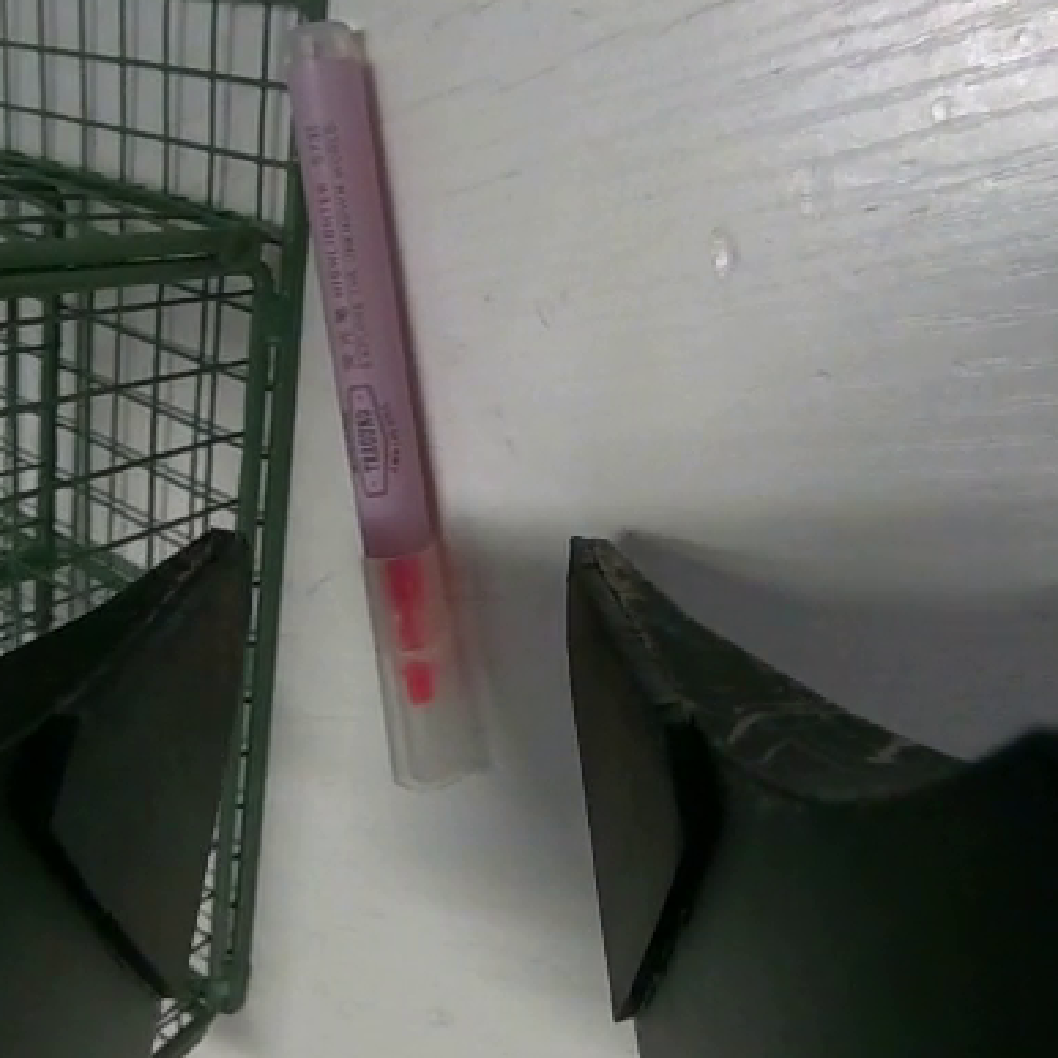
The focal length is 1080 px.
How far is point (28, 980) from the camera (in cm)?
7.4
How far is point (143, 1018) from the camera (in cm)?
9.9
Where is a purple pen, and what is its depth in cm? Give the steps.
Pixel: (427, 703)
Edge pixels: (325, 24), (441, 783)
Span in pixels = √((441 − 325)² + (783 − 24)²) = 768 px
Actual span ≈ 12.0 cm
Depth = focal length × actual span ÷ span in pixels = 1080 × 12.0 ÷ 768 = 16.9 cm
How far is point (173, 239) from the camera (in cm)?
15.8
